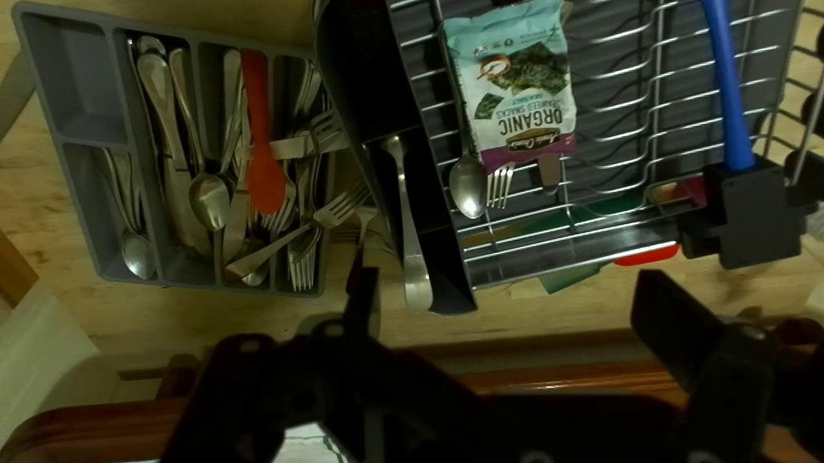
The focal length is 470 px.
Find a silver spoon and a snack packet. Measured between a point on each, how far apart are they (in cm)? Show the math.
Silver spoon: pixel (136, 249), depth ≈ 54.1 cm
Snack packet: pixel (507, 62), depth ≈ 36.2 cm
Difference in the image plane ≈ 41.8 cm
Depth difference = 54.1 - 36.2 = 17.9 cm
Total distance = √(difference in the image plane² + depth difference²) = √(41.8² + 17.9²) = 45.5 cm
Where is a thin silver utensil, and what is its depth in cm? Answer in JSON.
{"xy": [416, 274], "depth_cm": 39.0}
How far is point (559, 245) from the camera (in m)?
0.50
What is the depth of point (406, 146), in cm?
38.8
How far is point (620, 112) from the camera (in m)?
0.44
